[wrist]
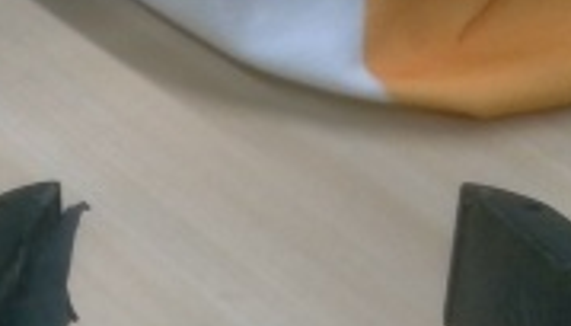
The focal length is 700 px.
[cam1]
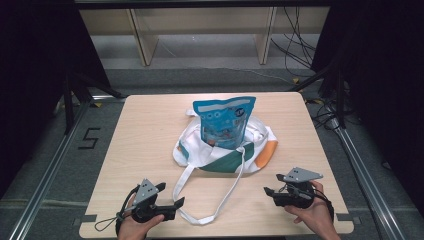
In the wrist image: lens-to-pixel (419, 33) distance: 18 cm.
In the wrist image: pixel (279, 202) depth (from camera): 17 cm.
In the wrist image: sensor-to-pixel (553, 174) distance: 18 cm.
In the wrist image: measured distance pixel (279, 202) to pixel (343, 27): 5 cm.
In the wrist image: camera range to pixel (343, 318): 16 cm.
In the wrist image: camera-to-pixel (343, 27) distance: 18 cm.
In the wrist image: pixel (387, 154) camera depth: 18 cm.
